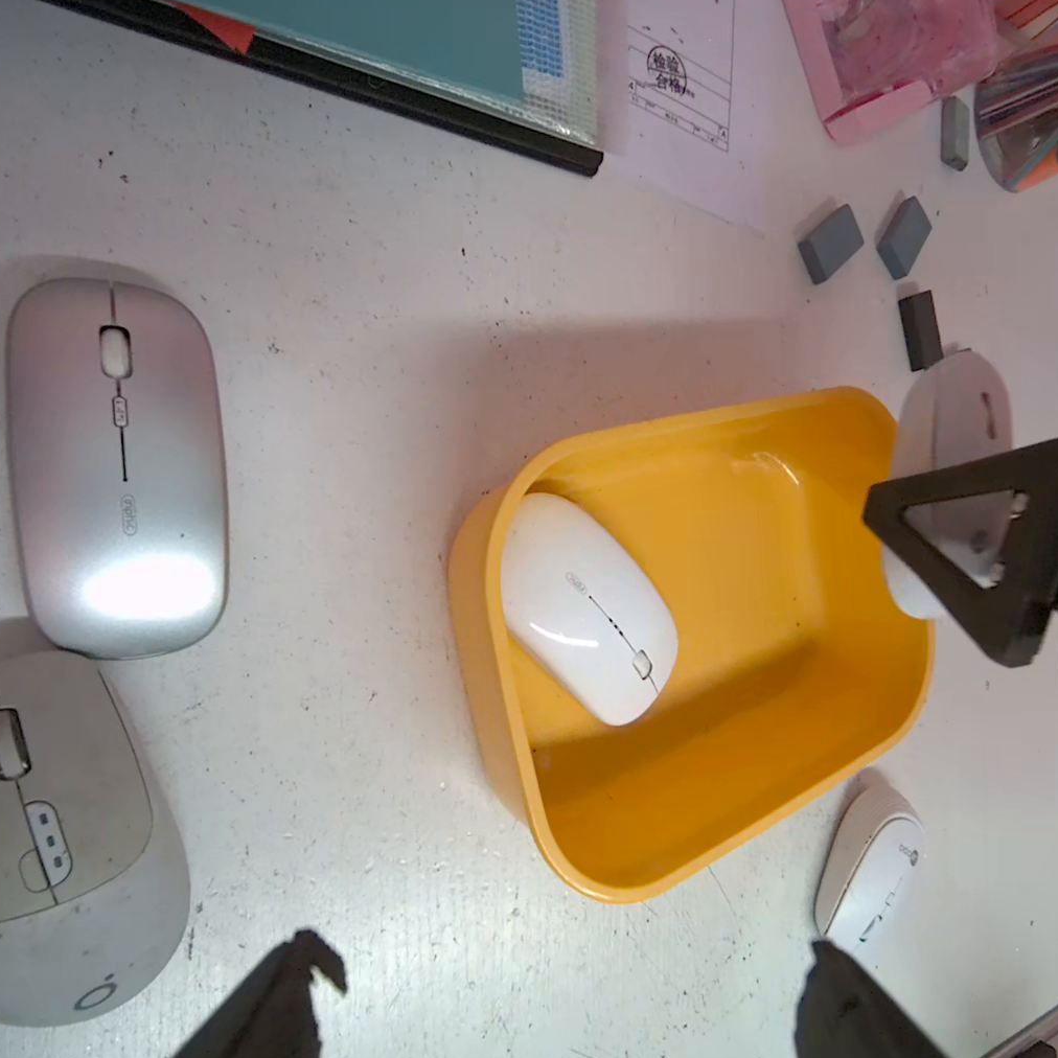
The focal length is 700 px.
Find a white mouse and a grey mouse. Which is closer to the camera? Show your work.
White mouse: at (584, 608), depth ≈ 28.9 cm
Grey mouse: at (117, 447), depth ≈ 21.2 cm
Compare the depths: 21.2 < 28.9
Answer: grey mouse
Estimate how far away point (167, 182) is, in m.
0.238
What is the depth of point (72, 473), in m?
0.207
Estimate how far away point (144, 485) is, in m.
0.216
